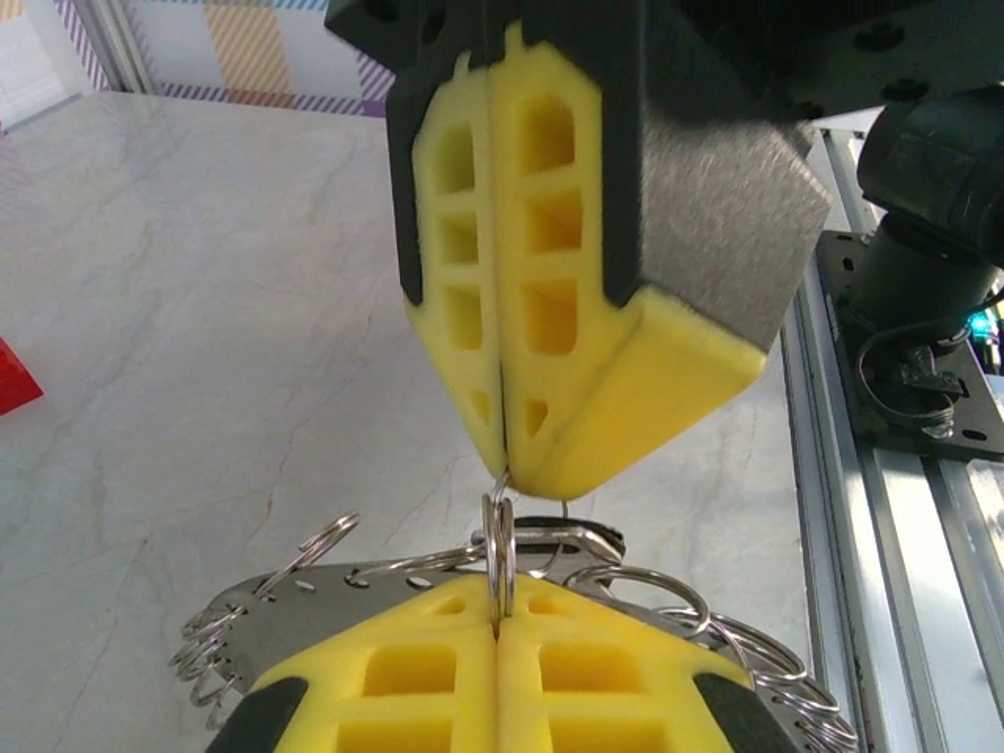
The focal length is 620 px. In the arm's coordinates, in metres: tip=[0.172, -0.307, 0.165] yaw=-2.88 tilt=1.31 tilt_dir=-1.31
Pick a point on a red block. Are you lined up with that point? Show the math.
Red block: pixel (25, 388)
Where the gripper would land, going straight down: (498, 611)
Error right in the picture ≈ -0.254 m
Error up in the picture ≈ 0.199 m
Picture right, in the arm's axes = (cos(yaw), sin(yaw)) = (cos(-2.88), sin(-2.88)) = (-0.966, -0.259)
Picture up, in the arm's axes = (-sin(yaw), cos(yaw)) = (0.259, -0.966)
Move = error right · picture right + error up · picture up = -0.254 · (-0.966, -0.259) + 0.199 · (0.259, -0.966) = (0.297, -0.126) m
New position = tip + move = (0.172, -0.307) + (0.297, -0.126) = (0.469, -0.433) m
Distance to move = √(0.297² + (-0.126)²) = 0.323 m
Lined up (within 0.02 m)? 0.323 ≥ 0.02, so no
